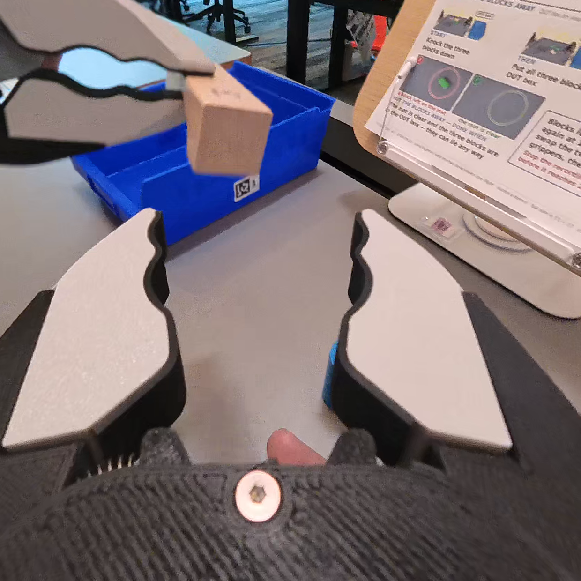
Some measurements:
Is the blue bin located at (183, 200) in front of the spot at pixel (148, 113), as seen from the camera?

No

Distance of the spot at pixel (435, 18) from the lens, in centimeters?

The camera is 34.3 centimeters from the spot at pixel (435, 18).

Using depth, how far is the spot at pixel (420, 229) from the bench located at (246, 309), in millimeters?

Looks like 229 millimeters.

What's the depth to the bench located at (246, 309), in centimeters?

That's 37.9 centimeters.

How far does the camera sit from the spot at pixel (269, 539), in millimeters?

Depth: 51 millimeters.

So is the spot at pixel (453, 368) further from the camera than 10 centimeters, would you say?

No

